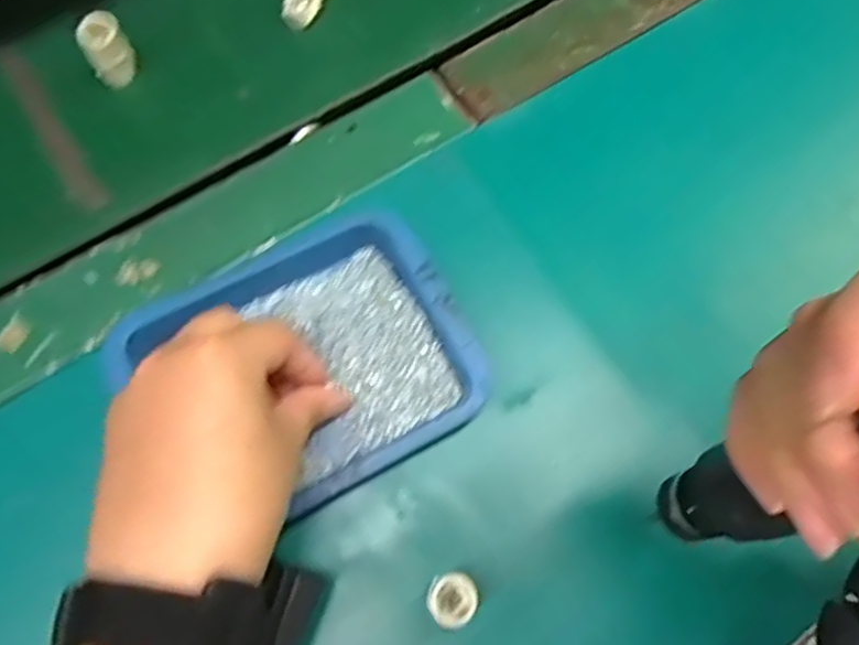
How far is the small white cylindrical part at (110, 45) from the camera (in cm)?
41.4
